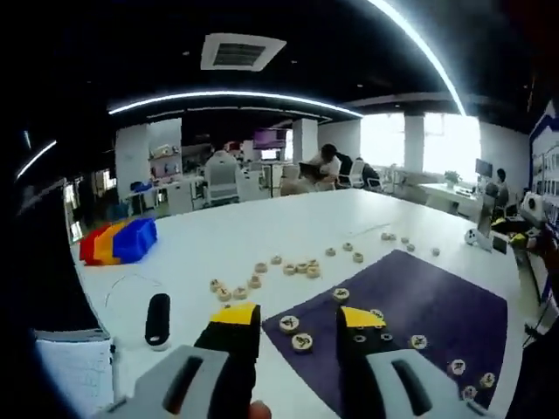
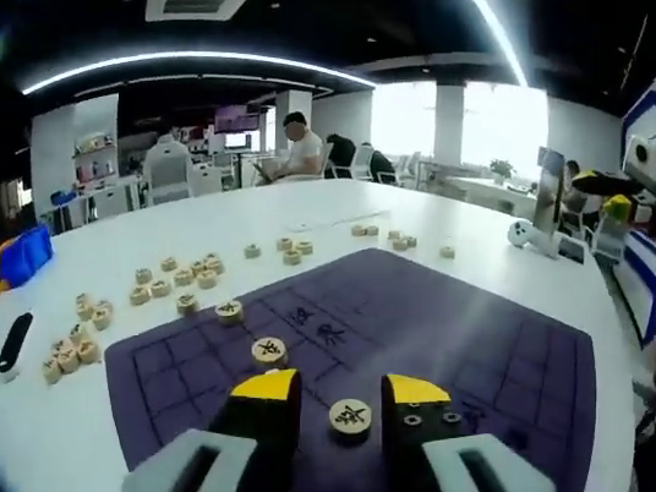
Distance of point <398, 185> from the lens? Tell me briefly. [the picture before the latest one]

Point <398, 185> sits about 173.8 inches away.

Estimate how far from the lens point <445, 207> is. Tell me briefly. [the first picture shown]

80.6 inches, roughly.

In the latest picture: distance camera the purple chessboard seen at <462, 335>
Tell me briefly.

Its depth is about 8.3 inches.

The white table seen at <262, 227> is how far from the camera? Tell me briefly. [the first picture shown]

About 24.3 inches from the camera.

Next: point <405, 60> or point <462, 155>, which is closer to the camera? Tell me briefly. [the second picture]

Pretty sure it's point <405, 60>.

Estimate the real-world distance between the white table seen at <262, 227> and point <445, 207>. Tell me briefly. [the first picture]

Just about 110.2 inches.

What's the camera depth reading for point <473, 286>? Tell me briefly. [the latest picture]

Approximately 11.9 inches.

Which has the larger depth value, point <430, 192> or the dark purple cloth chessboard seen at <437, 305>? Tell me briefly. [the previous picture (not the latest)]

Point <430, 192>.

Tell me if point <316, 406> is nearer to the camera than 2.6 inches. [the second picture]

No

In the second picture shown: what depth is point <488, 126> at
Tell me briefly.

Around 143.3 inches.

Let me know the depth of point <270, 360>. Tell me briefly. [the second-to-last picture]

7.2 inches.

